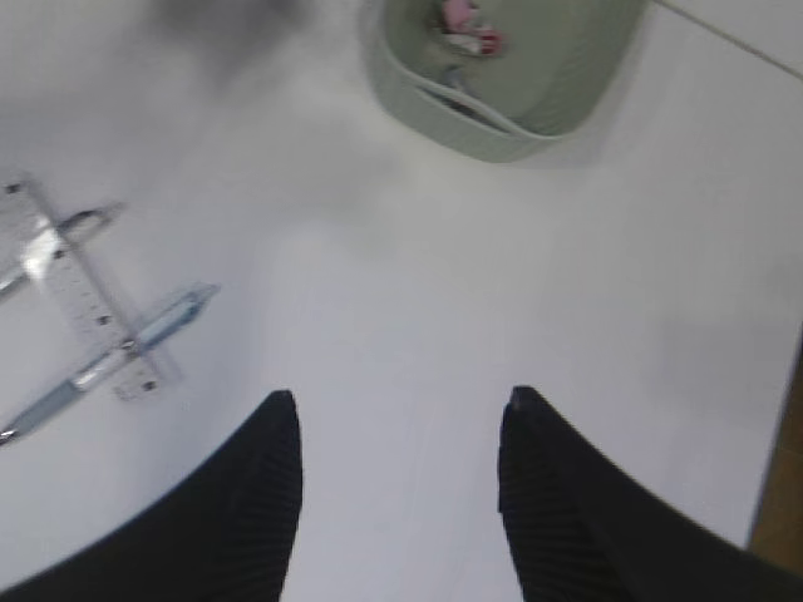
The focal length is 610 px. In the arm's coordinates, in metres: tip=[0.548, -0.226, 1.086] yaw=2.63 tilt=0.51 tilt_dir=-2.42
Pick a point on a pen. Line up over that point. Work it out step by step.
Pen: at (185, 310)
Spot straight below the gripper: (307, 339)
Offset right in the picture ≈ -0.078 m
Offset up in the picture ≈ 0.020 m
Picture right, in the arm's axes = (cos(yaw), sin(yaw)) = (cos(2.63), sin(2.63)) = (-0.872, 0.490)
Picture up, in the arm's axes = (-sin(yaw), cos(yaw)) = (-0.490, -0.872)
Move = offset right * picture right + offset up * picture up = -0.078 * (-0.872, 0.490) + 0.020 * (-0.490, -0.872) = (0.058, -0.056) m
New position = tip + move = (0.548, -0.226) + (0.058, -0.056) = (0.606, -0.282) m
Length of the move = sqrt(0.058^2 + (-0.056)^2) = 0.081 m
Lined up already (within 0.02 m)? 0.081 >= 0.02, so no
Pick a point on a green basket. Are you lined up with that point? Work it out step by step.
Green basket: at (533, 93)
Spot straight below the gripper: (307, 339)
Offset right in the picture ≈ 0.172 m
Offset up in the picture ≈ 0.186 m
Picture right, in the arm's axes = (cos(yaw), sin(yaw)) = (cos(2.63), sin(2.63)) = (-0.872, 0.490)
Picture up, in the arm's axes = (-sin(yaw), cos(yaw)) = (-0.490, -0.872)
Move = offset right * picture right + offset up * picture up = 0.172 * (-0.872, 0.490) + 0.186 * (-0.490, -0.872) = (-0.241, -0.078) m
New position = tip + move = (0.548, -0.226) + (-0.241, -0.078) = (0.307, -0.304) m
Length of the move = sqrt((-0.241)^2 + (-0.078)^2) = 0.253 m
Lined up (within 0.02 m)? 0.253 >= 0.02, so no
